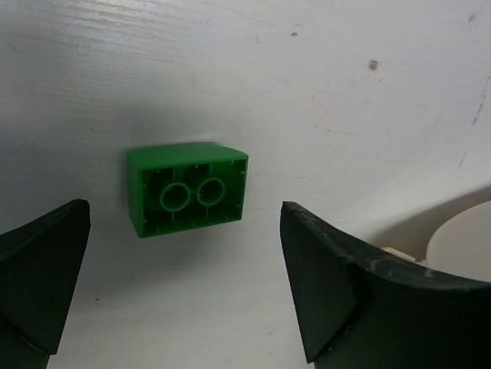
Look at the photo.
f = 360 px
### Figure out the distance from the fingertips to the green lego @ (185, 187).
1.0 cm

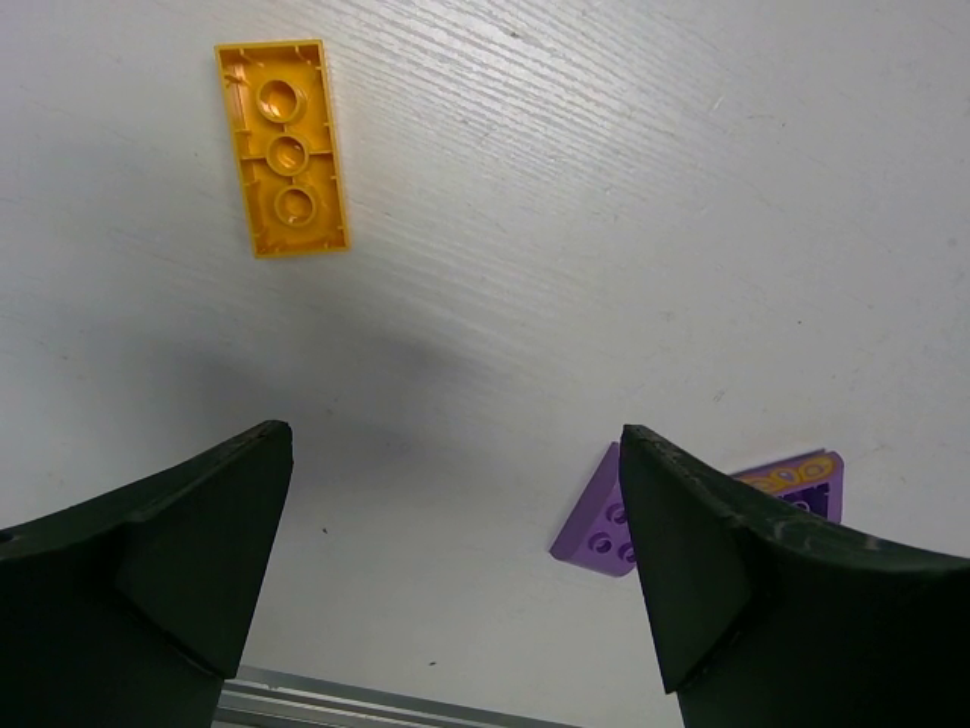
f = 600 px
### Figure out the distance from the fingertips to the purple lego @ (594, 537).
13.7 cm

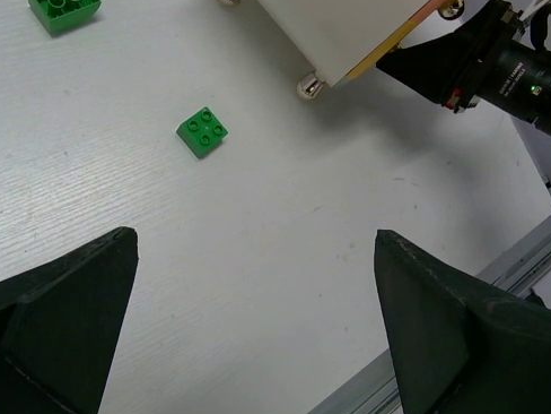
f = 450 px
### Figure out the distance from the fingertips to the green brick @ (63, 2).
32.1 cm

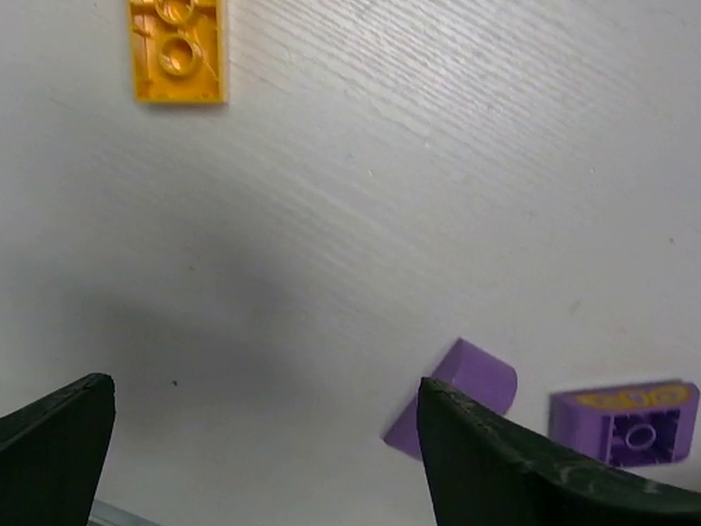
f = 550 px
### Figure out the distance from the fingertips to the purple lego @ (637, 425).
19.3 cm

